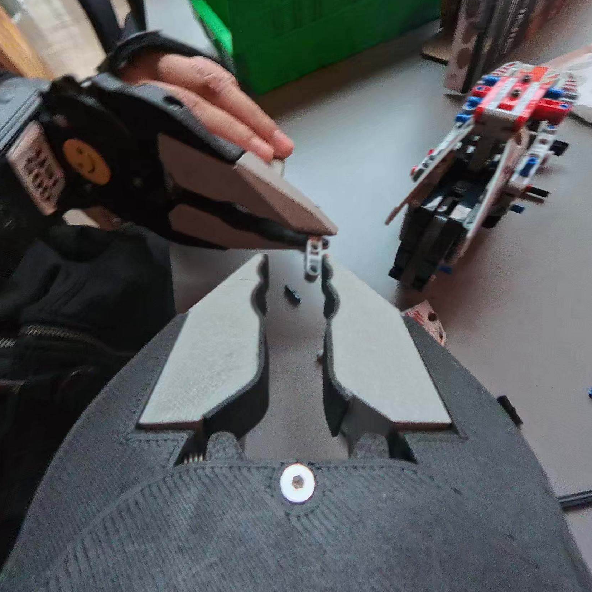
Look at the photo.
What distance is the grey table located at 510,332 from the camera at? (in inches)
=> 7.3 inches
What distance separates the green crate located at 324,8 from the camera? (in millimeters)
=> 291 millimeters
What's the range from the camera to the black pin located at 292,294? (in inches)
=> 8.5 inches
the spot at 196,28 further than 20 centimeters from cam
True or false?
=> True
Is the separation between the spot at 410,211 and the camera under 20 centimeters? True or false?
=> True
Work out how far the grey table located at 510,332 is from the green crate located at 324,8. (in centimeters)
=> 35.9 centimeters
